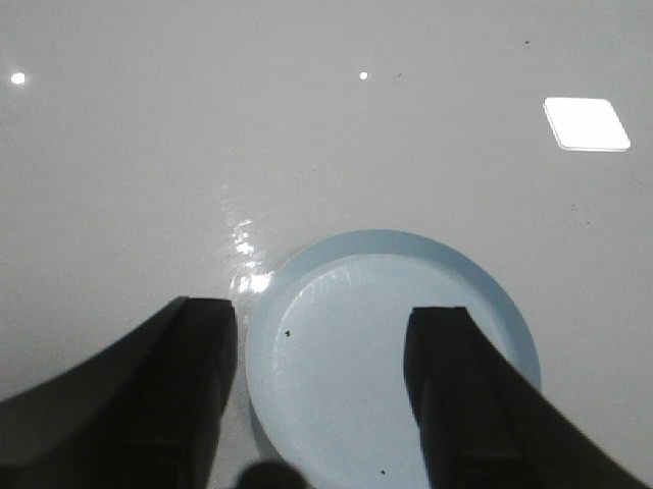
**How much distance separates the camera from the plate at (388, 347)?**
340 millimetres

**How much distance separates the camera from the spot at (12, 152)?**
431 millimetres

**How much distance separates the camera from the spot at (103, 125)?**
456 millimetres

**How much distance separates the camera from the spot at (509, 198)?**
428 millimetres

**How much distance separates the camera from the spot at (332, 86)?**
508 millimetres

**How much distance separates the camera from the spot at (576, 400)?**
325 millimetres

